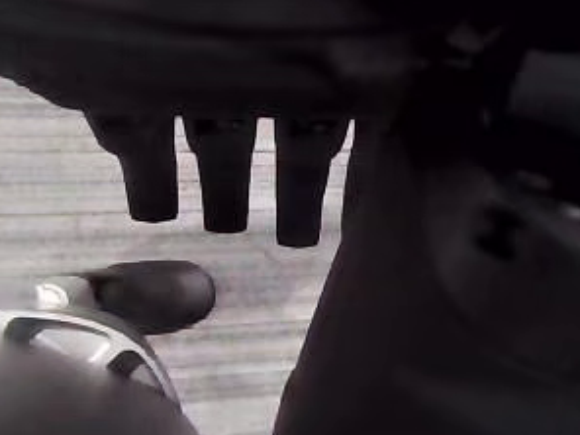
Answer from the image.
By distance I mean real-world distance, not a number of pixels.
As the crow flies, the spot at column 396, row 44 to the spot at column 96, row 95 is 3 cm.
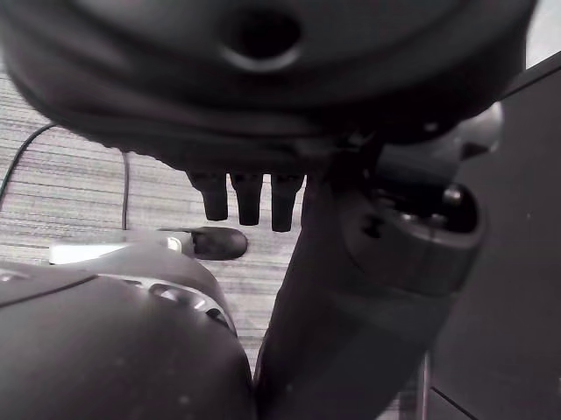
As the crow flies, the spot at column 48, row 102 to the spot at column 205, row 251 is 46 cm.
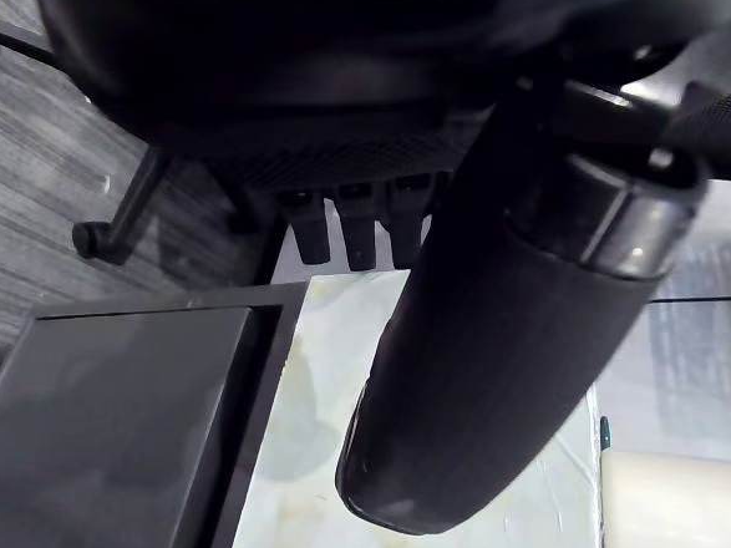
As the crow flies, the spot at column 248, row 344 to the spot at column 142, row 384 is 9 cm.
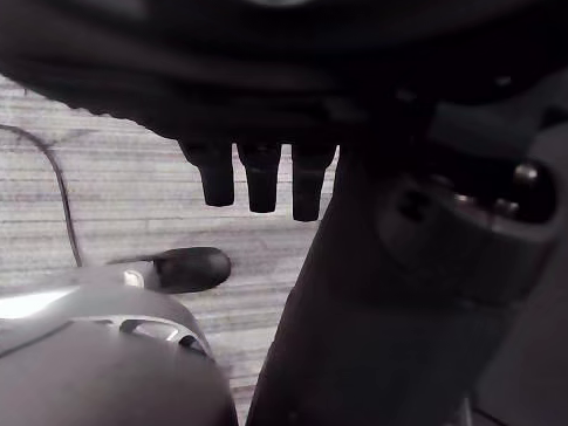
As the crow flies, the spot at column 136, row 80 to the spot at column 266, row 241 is 57 cm.
